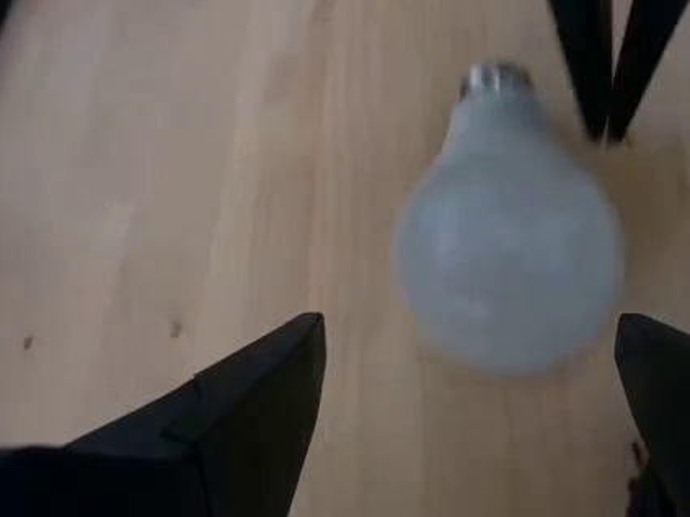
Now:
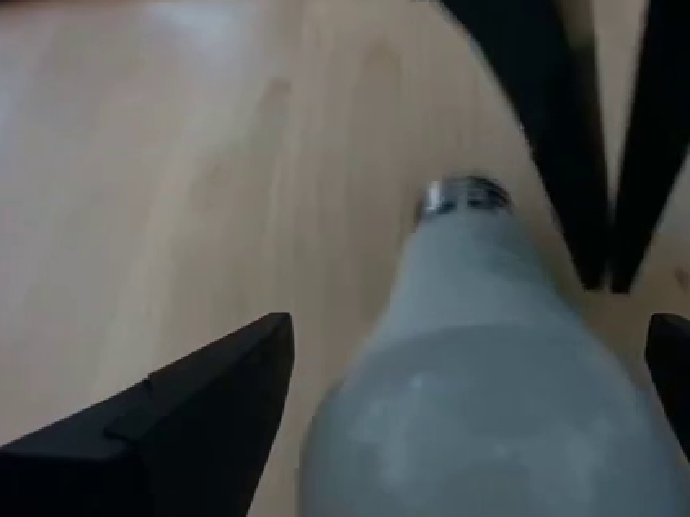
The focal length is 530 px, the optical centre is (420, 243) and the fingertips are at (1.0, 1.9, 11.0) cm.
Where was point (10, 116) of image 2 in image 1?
[103, 45]
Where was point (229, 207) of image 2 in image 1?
[293, 108]
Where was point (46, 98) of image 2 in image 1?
[130, 28]
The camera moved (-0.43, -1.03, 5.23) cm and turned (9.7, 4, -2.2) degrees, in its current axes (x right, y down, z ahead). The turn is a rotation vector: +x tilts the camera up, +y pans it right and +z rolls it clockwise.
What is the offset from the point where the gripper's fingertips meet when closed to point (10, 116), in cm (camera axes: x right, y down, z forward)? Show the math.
Match in image 1: (103, 45)
Lens distortion: small
With the camera's turn undone = (103, 45) rotated by (-9.7, -4, 2.2) degrees = (74, 123)
Disparity in x = 74 - 10 = 64 px
Pixels from centre = 74 - 420 = -346 px
Depth = (focal length * move right - pixels from centre * move ahead) / disparity = (530 * (-0.43) - (-346) * 5.23) / 64 = (-227.9 - (-1809.58)) / 64 = 1581.68 / 64 = 24.7 cm
Right of the camera ≈ -19.4 cm
Down from the camera ≈ -6.0 cm
Offset = (right, down, depth) - fingertips = (-19.4, -6.0, 24.7) - (1.0, 1.9, 11.0) = (-20.4, -7.9, 13.7) cm
Is that point where the fingertips would close? no
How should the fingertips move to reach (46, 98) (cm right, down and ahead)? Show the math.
Match in image 1: (130, 28)
Lens distortion: small
With the camera's turn undone = (130, 28) rotated by (-9.7, -4, 2.2) degrees = (104, 109)
Disparity in x = 104 - 46 = 58 px
Pixels from centre = 104 - 420 = -316 px
Depth = (focal length * move right - pixels from centre * move ahead) / disparity = (530 * (-0.43) - (-316) * 5.23) / 58 = (-227.9 - (-1652.68)) / 58 = 1424.78 / 58 = 24.6 cm
Right of the camera ≈ -17.6 cm
Down from the camera ≈ -6.8 cm
Offset = (right, down, depth) - fingertips = (-17.6, -6.8, 24.6) - (1.0, 1.9, 11.0) = (-18.6, -8.7, 13.6) cm
Is that point where the fingertips would close? no
